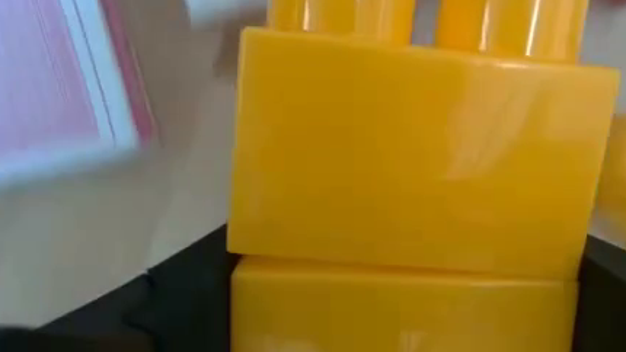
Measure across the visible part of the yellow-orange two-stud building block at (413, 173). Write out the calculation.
Real span ≈ 6.1 cm
Edge pixels: (234, 161), (596, 186)
Span in pixels = √((596 - 234)² + (186 - 161)²) = 363 px
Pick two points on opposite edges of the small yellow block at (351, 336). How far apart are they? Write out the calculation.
Real span ≈ 5.8 cm
Edge pixels: (232, 336), (571, 336)
Span in pixels = 571 - 232 = 339 px
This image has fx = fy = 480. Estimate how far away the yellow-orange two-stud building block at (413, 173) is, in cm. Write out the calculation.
Depth = focal length · real span / span in pixels = 480 · 6.1 / 363 = 8.1 cm
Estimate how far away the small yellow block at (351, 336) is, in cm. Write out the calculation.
Depth = focal length · real span / span in pixels = 480 · 5.8 / 339 = 8.2 cm
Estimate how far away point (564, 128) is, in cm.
7.7
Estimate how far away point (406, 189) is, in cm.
7.7
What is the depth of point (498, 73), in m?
0.076
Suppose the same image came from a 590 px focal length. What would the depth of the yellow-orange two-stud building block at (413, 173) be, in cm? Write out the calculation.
Depth = focal length · real span / span in pixels = 590 · 6.1 / 363 = 9.9 cm
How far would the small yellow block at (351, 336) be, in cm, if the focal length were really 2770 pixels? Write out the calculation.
Depth = focal length · real span / span in pixels = 2770 · 5.8 / 339 = 47.4 cm
